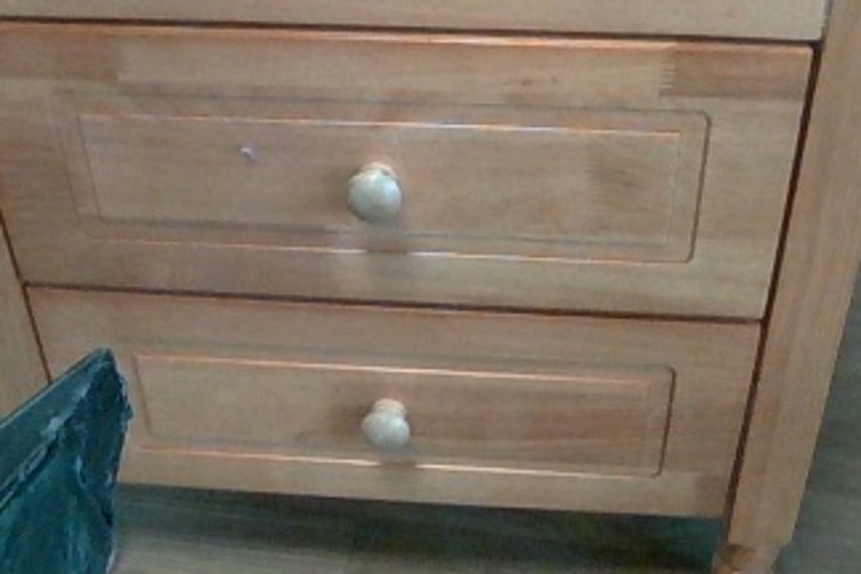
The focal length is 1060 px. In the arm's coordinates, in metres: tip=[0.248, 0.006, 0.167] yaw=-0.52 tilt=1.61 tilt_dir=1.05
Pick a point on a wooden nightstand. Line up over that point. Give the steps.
Wooden nightstand: pixel (399, 59)
Spot straight below the gripper: below the picture
Gap right in the picture ≈ -0.033 m
Gap up in the picture ≈ 0.339 m
Picture right, in the arm's axes = (cos(yaw), sin(yaw)) = (cos(-0.52), sin(-0.52)) = (0.868, -0.497)
Picture up, in the arm's axes = (-sin(yaw), cos(yaw)) = (0.497, 0.868)
Move = gap right · picture right + gap up · picture up = -0.033 · (0.868, -0.497) + 0.339 · (0.497, 0.868) = (0.140, 0.311) m
Goal = tip + move = (0.248, 0.006) + (0.140, 0.311) = (0.388, 0.317) m
Length of the move = √(0.140² + 0.311²) = 0.341 m
Lined up to begin with (within 0.02 m)? 0.341 ≥ 0.02, so no
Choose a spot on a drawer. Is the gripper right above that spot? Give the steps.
Drawer: pixel (463, 171)
Spot straight below the gripper: below the picture
Gap right in the picture ≈ -0.006 m
Gap up in the picture ≈ 0.341 m
Picture right, in the arm's axes = (cos(yaw), sin(yaw)) = (cos(-0.52), sin(-0.52)) = (0.868, -0.497)
Picture up, in the arm's axes = (-sin(yaw), cos(yaw)) = (0.497, 0.868)
Move = gap right · picture right + gap up · picture up = -0.006 · (0.868, -0.497) + 0.341 · (0.497, 0.868) = (0.164, 0.299) m
Goal = tip + move = (0.248, 0.006) + (0.164, 0.299) = (0.412, 0.305) m
Length of the move = √(0.164² + 0.299²) = 0.341 m
Lined up (within 0.02 m)? 0.341 ≥ 0.02, so no
